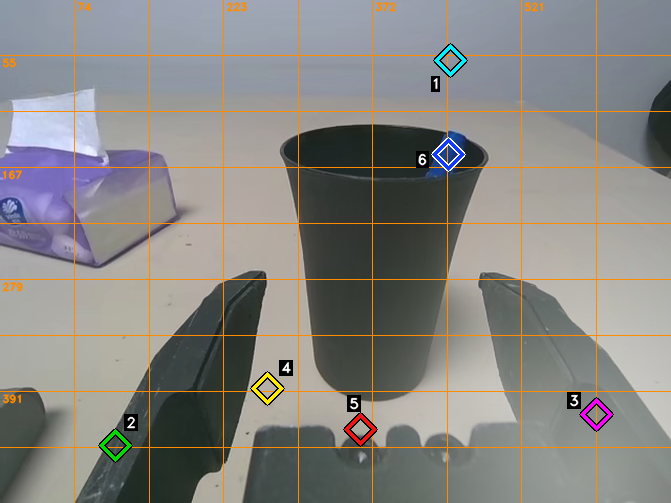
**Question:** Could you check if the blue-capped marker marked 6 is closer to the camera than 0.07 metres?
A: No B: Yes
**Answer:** A

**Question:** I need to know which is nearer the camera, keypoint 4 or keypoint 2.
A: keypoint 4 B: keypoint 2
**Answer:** B

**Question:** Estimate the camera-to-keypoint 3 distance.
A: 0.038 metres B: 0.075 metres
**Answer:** B

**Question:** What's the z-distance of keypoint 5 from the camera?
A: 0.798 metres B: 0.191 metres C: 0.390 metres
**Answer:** B

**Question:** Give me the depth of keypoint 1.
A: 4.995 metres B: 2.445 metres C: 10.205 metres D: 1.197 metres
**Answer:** D

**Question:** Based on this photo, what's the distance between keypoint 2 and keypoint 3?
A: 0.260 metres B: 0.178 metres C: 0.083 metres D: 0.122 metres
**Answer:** C

